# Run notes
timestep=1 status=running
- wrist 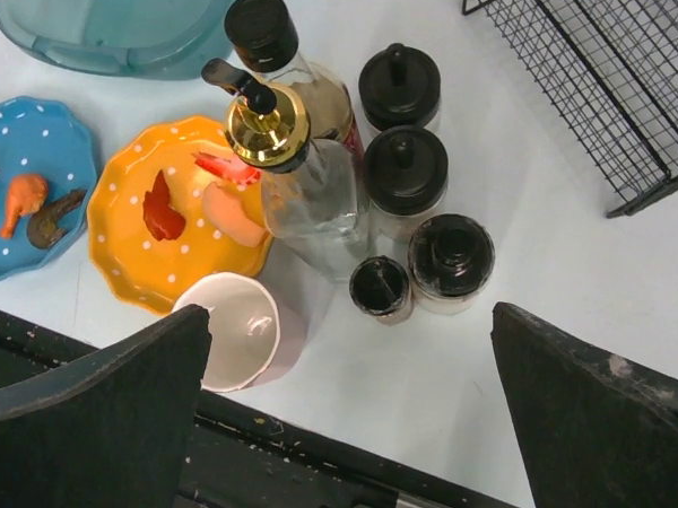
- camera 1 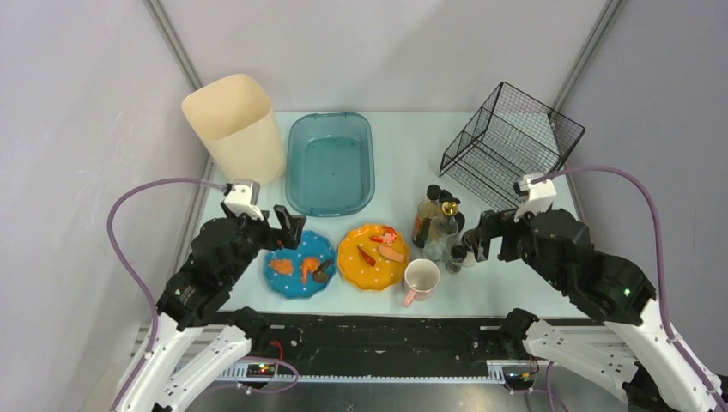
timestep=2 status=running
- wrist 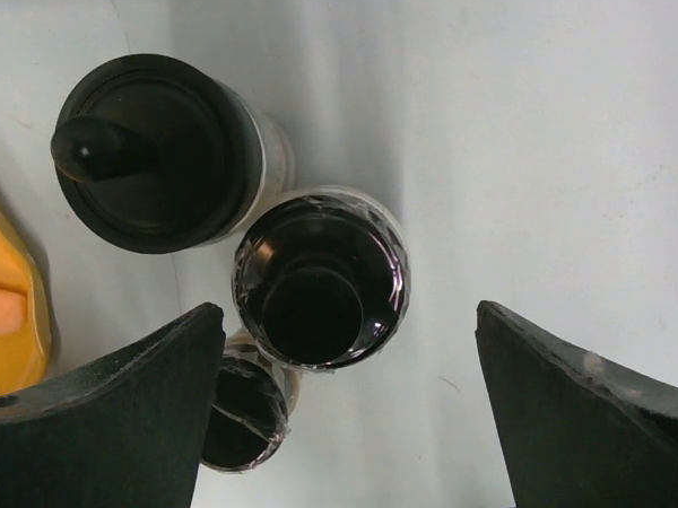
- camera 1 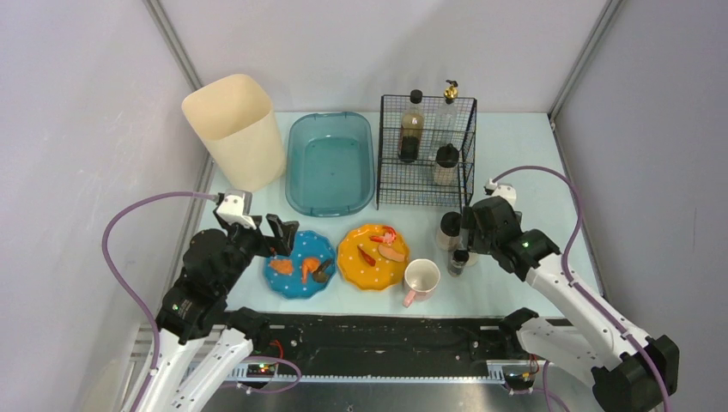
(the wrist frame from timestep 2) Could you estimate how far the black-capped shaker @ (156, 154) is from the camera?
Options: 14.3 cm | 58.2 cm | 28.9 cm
14.3 cm
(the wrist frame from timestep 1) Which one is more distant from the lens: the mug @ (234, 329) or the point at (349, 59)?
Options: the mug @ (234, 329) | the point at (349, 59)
the point at (349, 59)
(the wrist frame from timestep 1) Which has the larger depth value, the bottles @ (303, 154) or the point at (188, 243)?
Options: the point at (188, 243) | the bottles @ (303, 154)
the point at (188, 243)
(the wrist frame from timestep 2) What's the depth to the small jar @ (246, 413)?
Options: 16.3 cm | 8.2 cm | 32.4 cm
16.3 cm
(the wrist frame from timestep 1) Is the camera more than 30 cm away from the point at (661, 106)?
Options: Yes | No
Yes
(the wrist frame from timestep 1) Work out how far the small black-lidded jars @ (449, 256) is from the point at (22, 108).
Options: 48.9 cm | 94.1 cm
48.9 cm
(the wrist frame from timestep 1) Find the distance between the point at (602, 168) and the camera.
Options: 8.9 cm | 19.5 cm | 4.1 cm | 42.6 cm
42.6 cm
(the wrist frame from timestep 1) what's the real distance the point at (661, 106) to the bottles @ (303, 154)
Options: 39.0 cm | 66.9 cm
39.0 cm
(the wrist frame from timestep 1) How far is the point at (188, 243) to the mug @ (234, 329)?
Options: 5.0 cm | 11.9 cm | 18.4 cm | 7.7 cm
11.9 cm
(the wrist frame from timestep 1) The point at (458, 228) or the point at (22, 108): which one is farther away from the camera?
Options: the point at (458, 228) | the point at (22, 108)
the point at (22, 108)
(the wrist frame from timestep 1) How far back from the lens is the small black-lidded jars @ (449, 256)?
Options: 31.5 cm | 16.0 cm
31.5 cm
